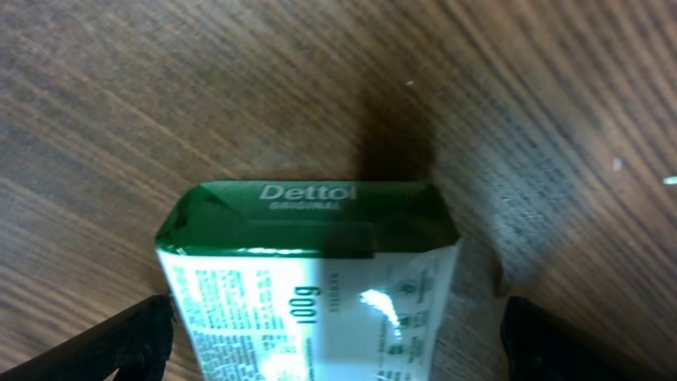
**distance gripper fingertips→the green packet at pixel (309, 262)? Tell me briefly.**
Something like 41 millimetres.

